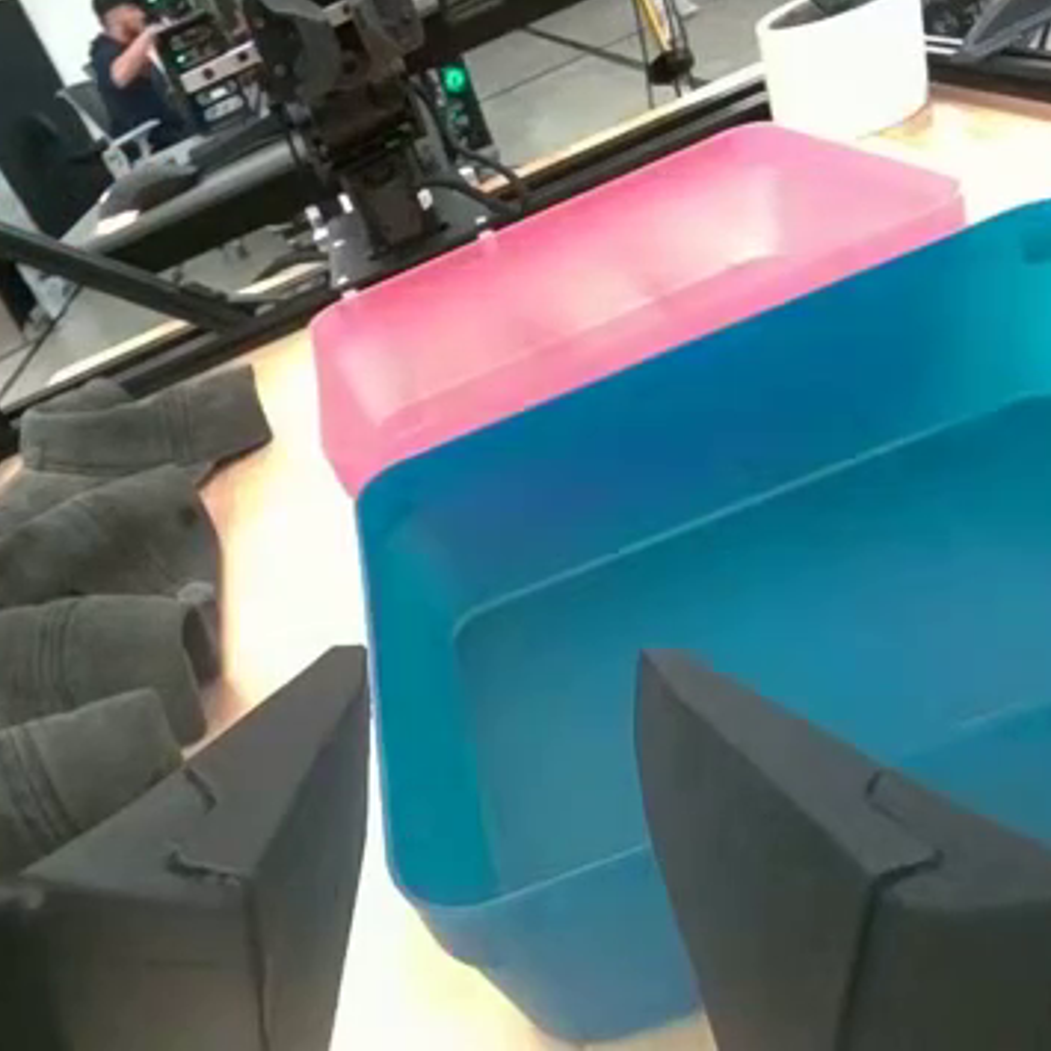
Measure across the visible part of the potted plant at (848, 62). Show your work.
Real size ≈ 9.4 cm
Edges: (765, 62), (925, 62)
Apparent size = 925 - 765 = 160 px
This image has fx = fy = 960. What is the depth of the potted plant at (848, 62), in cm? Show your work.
Depth = focal length * real size / apparent size = 960 * 9.4 / 160 = 56.4 cm
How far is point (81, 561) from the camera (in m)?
0.452
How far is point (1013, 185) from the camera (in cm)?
47.1
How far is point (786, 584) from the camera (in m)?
0.306
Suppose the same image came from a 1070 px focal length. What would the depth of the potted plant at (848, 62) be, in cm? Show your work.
Depth = focal length * real size / apparent size = 1070 * 9.4 / 160 = 62.9 cm
